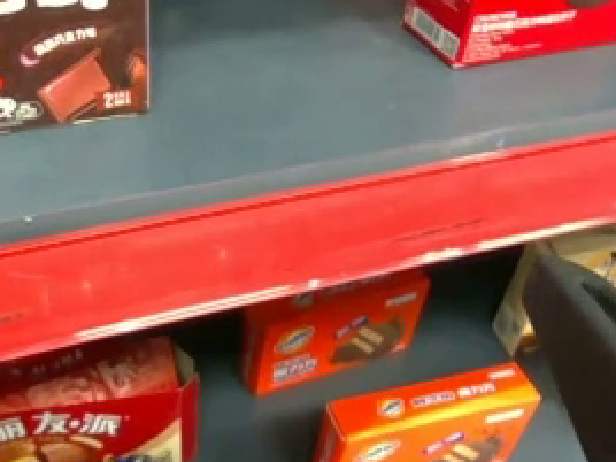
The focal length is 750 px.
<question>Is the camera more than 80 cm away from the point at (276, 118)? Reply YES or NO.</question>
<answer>NO.</answer>
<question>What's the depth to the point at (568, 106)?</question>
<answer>~35.9 cm.</answer>
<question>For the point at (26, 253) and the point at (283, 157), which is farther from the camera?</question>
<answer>The point at (283, 157).</answer>
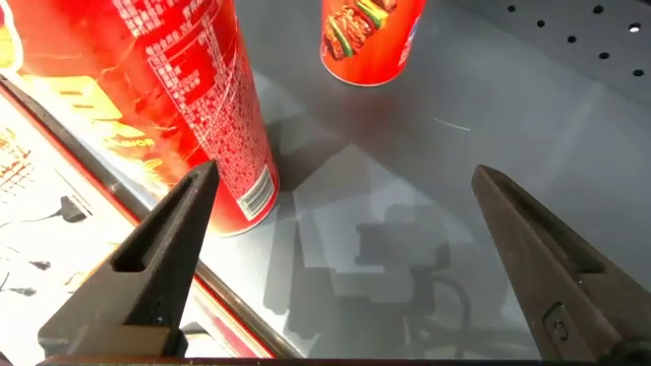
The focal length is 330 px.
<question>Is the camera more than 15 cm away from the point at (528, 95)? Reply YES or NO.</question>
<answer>YES.</answer>
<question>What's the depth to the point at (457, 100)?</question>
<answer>~26.1 cm.</answer>
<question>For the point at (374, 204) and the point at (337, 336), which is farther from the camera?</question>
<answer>The point at (374, 204).</answer>
